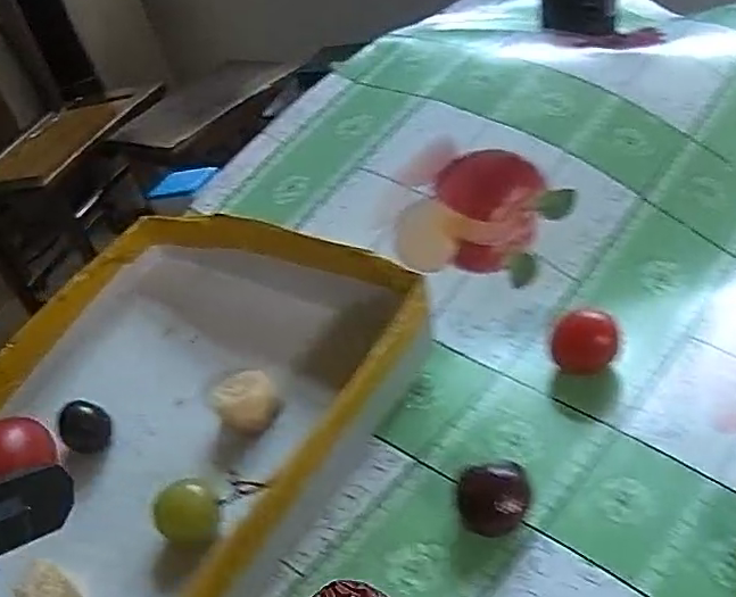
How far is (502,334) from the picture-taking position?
1.074 feet

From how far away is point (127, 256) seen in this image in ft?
1.248

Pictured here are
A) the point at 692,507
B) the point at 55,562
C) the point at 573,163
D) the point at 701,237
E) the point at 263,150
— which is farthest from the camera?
the point at 263,150

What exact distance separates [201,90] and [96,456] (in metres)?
1.318

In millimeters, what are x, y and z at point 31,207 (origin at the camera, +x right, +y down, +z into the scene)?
(-708, -235, 1390)

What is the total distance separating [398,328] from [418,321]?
18 mm

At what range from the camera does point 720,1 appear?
1073 mm

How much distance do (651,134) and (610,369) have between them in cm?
16.1

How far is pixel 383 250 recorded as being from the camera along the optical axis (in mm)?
363

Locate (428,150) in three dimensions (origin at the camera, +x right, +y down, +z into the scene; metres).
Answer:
(0.033, -0.086, 0.395)

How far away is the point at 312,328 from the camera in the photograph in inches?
13.24

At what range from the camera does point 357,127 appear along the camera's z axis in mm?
422

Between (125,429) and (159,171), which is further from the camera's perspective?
(159,171)

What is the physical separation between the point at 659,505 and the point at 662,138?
0.226 m

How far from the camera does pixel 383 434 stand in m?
0.296

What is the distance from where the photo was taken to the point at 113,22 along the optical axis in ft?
5.718

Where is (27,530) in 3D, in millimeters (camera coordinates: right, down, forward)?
(-84, 52, 151)

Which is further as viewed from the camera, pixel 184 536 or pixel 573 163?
pixel 573 163

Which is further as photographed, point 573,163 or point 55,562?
point 573,163

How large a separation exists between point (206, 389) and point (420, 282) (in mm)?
115

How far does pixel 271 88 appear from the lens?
4.599 feet

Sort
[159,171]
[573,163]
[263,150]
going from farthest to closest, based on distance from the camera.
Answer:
1. [159,171]
2. [263,150]
3. [573,163]

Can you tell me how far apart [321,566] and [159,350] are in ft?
0.500
